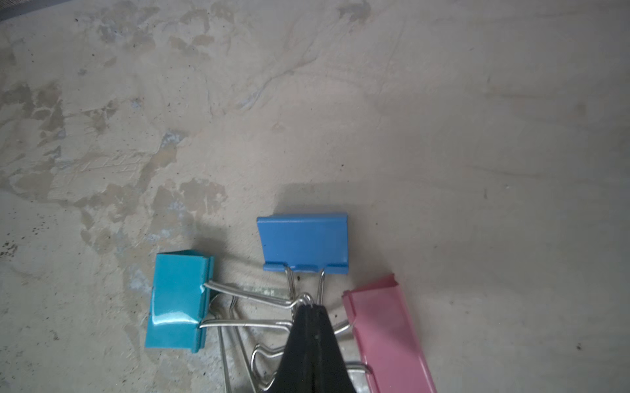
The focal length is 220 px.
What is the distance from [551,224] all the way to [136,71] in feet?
1.014

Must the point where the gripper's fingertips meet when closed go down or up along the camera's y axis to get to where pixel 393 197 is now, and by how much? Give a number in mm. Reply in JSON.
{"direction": "up", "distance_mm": 49}

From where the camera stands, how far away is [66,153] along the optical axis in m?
0.191

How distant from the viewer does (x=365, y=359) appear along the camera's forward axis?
0.119 metres

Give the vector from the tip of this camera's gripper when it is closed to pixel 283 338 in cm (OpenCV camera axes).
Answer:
(-1.8, 3.5, 4.5)

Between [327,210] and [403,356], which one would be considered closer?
[403,356]

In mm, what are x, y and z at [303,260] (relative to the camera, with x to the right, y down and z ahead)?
(-5, 36, 130)

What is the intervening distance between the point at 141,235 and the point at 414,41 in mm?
234

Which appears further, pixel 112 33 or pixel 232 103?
pixel 112 33

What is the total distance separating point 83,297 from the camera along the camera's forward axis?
0.560ft

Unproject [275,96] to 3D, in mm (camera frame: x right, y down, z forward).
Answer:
(-26, -66, 160)

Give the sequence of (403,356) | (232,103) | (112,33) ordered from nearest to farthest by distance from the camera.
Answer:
1. (403,356)
2. (232,103)
3. (112,33)

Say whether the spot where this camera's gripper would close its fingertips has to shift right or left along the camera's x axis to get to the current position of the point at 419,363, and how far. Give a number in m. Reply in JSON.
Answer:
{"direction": "right", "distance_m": 0.052}

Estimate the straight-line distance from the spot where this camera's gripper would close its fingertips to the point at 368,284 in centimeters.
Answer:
5.2

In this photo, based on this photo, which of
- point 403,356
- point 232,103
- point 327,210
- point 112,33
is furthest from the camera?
point 112,33

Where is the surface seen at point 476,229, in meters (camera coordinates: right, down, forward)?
(0.095, 0.019, 0.127)

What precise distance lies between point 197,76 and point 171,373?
0.666 feet

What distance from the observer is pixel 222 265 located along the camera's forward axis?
0.153 meters

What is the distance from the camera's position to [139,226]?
16.9 centimetres

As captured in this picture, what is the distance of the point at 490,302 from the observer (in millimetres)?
122

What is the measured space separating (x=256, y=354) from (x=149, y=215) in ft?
0.402

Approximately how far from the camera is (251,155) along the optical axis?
0.518 ft

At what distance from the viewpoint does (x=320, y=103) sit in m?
0.153

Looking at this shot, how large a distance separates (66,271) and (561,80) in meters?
0.365

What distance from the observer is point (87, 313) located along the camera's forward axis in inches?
6.64

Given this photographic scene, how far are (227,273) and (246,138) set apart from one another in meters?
0.089

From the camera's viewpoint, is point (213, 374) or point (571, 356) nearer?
point (571, 356)
